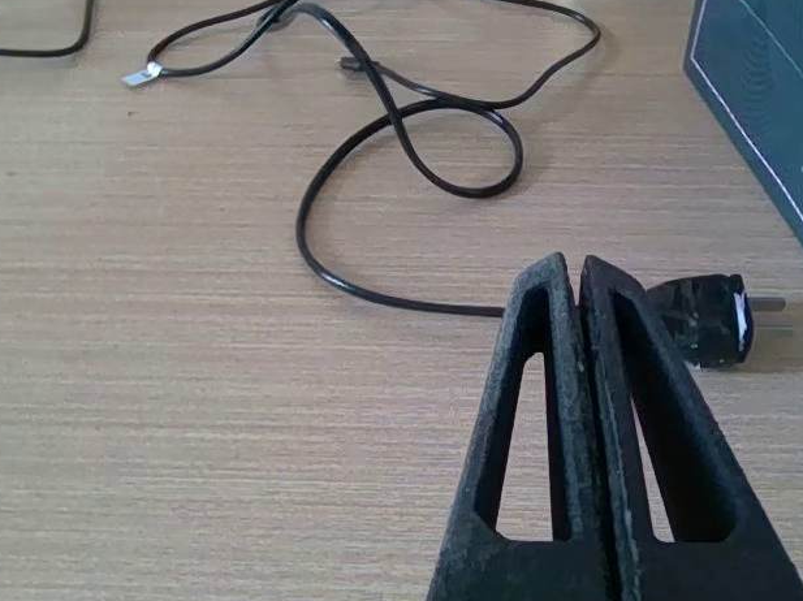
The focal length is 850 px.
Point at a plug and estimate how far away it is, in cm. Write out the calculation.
Position in the image: (712, 314)
Endpoints: (712, 274), (727, 365)
Size in pixels = sqrt((727 - 712)^2 + (365 - 274)^2) = 92 px
True size ≈ 3.1 cm
Distance from the camera = focal length * true size / size in pixels = 850 * 3.1 / 92 = 28.6 cm
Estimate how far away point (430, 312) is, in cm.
30.6
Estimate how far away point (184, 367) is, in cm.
28.9
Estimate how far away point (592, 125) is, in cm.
38.0
